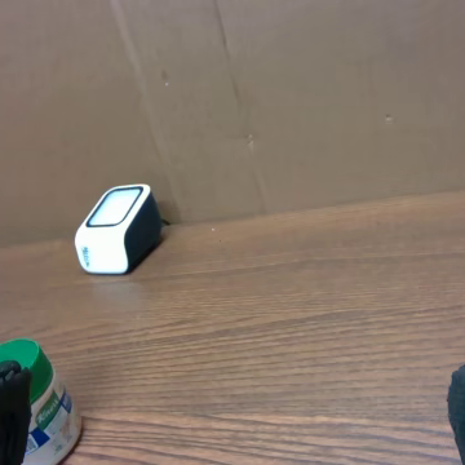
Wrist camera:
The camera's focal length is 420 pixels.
Measured along the approach axis, the fingertips are short of the green lid by 6.9 in.
In the left-right direction, the green lid is displaced from the claw by 6.8 in to the left.
